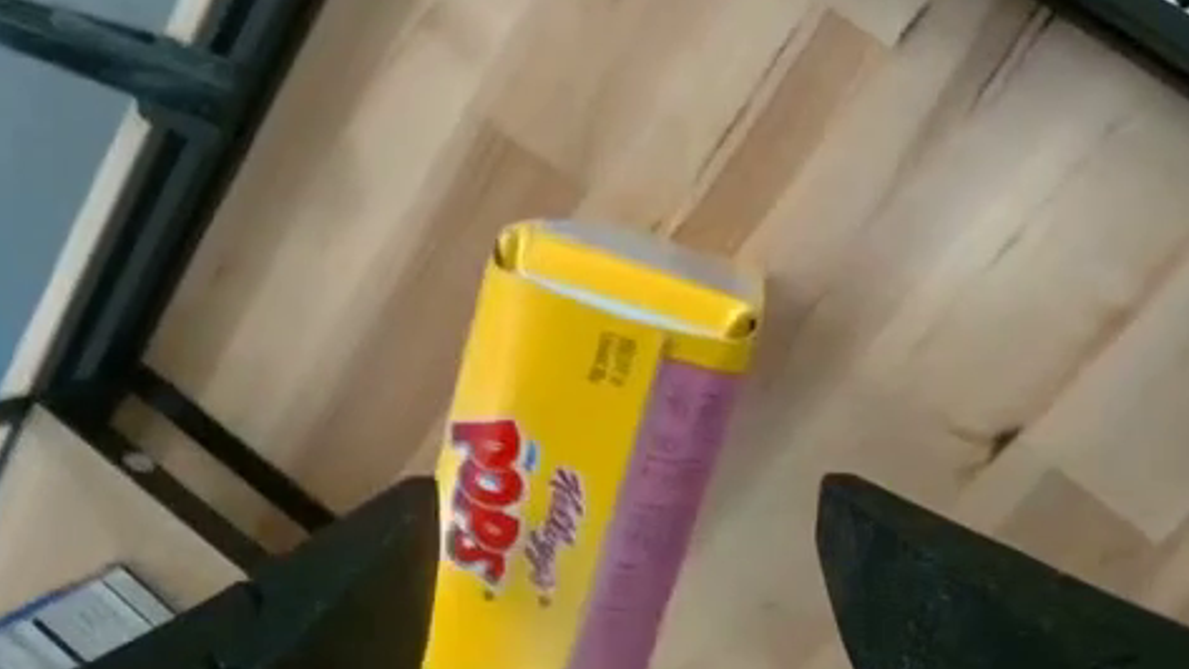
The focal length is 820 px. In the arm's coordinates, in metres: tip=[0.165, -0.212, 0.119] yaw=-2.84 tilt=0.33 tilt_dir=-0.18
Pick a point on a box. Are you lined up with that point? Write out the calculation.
Box: at (599, 506)
Spot straight below the gripper: (639, 495)
Error right in the picture ≈ -0.005 m
Error up in the picture ≈ -0.003 m
Picture right, in the arm's axes = (cos(yaw), sin(yaw)) = (cos(-2.84), sin(-2.84)) = (-0.955, -0.297)
Picture up, in the arm's axes = (-sin(yaw), cos(yaw)) = (0.297, -0.955)
Move = error right × picture right + error up × picture up = -0.005 × (-0.955, -0.297) + (-0.003) × (0.297, -0.955) = (0.004, 0.004) m
Goal = tip + move = (0.165, -0.212) + (0.004, 0.004) = (0.169, -0.208) m
Length of the move = √(0.004² + 0.004²) = 0.006 m
Lined up (within 0.02 m)? 0.006 < 0.02, so yes
